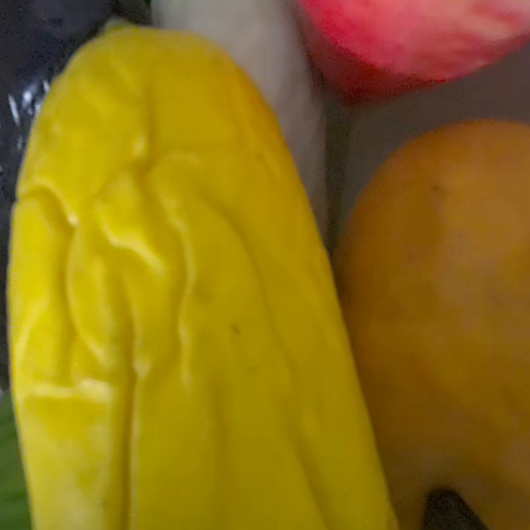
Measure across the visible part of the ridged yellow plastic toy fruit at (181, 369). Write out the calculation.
Physical size ≈ 4.7 cm
Edge pixels: (12, 395), (348, 345)
Size in the image = √((348 - 12)² + (395 - 345)²) = 340 px
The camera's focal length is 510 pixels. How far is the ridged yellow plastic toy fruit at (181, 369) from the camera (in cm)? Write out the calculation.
Distance = focal length · physical size / size in the image = 510 · 4.7 / 340 = 7.0 cm
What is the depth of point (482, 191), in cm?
8.7
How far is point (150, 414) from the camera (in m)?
0.065
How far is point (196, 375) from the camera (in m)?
0.066
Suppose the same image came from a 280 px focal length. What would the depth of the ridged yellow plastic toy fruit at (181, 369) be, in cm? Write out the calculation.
Distance = focal length · physical size / size in the image = 280 · 4.7 / 340 = 3.9 cm
